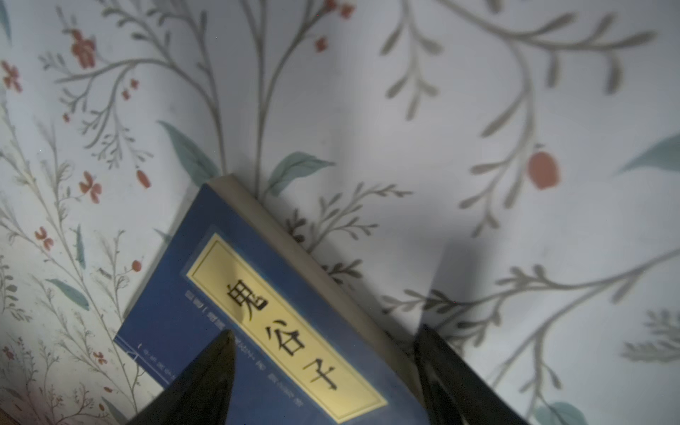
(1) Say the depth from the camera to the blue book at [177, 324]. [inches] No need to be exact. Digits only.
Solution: 4
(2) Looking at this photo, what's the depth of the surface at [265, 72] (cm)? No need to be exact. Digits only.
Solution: 8
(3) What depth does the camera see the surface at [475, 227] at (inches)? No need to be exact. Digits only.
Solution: 3
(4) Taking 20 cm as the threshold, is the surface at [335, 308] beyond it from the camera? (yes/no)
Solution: No.
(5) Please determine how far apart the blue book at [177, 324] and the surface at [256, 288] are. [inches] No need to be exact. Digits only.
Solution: 2
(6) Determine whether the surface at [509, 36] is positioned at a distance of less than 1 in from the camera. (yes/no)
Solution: No.
